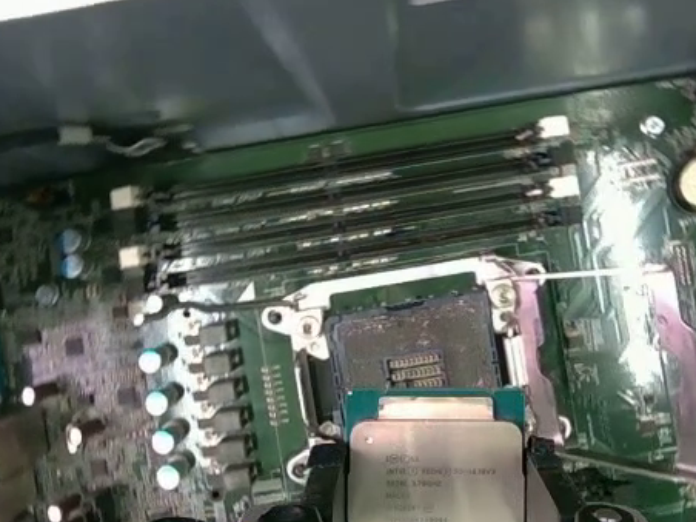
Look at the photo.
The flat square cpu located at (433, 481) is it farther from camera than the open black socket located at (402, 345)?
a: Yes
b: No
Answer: b
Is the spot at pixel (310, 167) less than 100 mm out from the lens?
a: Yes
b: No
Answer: b
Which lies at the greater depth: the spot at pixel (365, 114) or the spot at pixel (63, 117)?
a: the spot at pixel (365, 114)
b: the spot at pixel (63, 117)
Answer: a
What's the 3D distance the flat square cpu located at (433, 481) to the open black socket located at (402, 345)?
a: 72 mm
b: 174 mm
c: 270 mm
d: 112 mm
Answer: a
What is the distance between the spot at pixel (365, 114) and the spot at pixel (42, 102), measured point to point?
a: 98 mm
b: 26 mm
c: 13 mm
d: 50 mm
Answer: a
